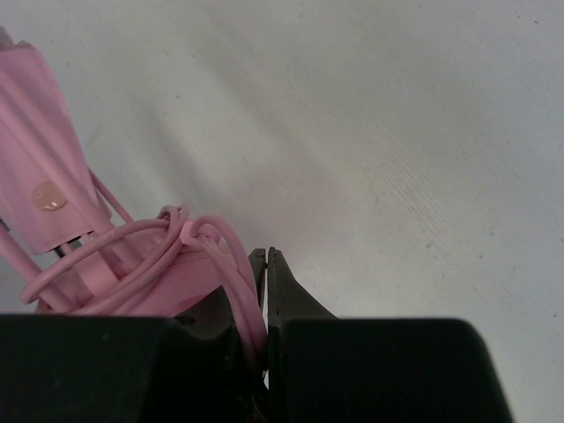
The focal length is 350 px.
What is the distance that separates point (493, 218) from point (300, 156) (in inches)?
7.51

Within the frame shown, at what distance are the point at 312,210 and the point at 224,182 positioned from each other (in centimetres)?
9.8

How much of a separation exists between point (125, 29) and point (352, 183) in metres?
0.298

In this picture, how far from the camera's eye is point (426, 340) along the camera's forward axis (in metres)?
0.033

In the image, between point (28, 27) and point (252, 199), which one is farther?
point (28, 27)

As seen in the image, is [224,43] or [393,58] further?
[224,43]

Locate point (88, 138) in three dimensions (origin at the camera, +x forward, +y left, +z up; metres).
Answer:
(0.395, 0.223, 0.090)

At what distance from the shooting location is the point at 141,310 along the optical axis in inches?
5.83

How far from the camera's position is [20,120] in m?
0.147

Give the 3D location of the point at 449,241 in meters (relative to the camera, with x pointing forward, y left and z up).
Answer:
(0.325, -0.159, -0.024)

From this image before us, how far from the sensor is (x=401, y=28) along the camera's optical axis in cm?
31.9

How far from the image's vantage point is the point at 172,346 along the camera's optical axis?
33 millimetres

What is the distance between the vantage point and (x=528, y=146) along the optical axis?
1.003ft

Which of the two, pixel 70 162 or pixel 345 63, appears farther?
pixel 345 63

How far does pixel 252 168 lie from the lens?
35.8cm

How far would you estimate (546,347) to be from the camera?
315 mm

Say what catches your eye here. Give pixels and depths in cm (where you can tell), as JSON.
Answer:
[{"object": "headband", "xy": [40, 167], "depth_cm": 15.0}, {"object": "pink cable", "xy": [225, 256]}]

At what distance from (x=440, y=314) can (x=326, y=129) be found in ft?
0.691
